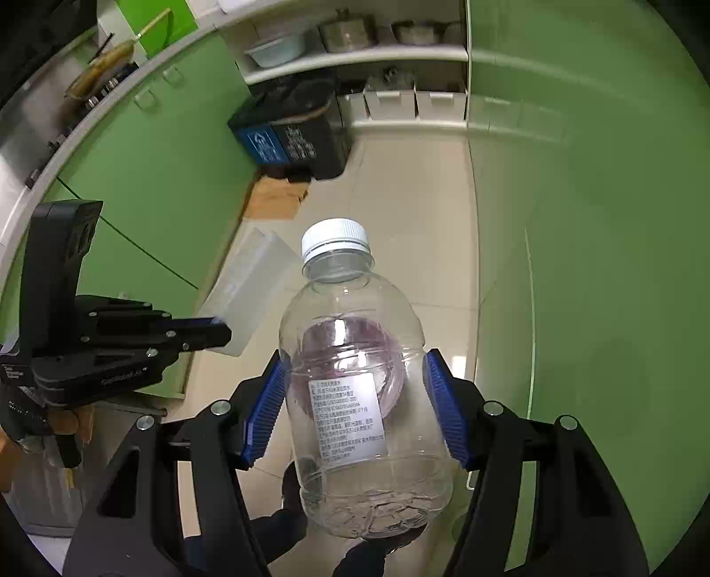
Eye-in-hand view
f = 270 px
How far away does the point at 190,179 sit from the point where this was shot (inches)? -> 29.7
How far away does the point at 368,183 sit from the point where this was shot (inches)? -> 39.8
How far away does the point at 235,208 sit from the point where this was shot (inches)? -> 40.3
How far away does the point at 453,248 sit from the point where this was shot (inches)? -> 32.6
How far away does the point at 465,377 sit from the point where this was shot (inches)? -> 26.4
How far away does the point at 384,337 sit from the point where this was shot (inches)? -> 3.4
